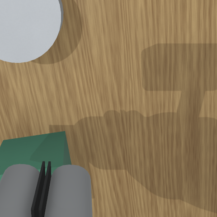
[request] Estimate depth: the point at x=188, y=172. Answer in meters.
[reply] 0.243 meters
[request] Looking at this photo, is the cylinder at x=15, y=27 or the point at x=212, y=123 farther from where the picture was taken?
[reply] The point at x=212, y=123
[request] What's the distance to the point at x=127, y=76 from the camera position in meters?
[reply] 0.206 meters
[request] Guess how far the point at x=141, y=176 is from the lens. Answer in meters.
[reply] 0.239 meters
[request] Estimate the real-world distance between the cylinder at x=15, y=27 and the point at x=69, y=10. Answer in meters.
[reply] 0.049 meters
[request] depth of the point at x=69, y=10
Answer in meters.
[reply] 0.185 meters
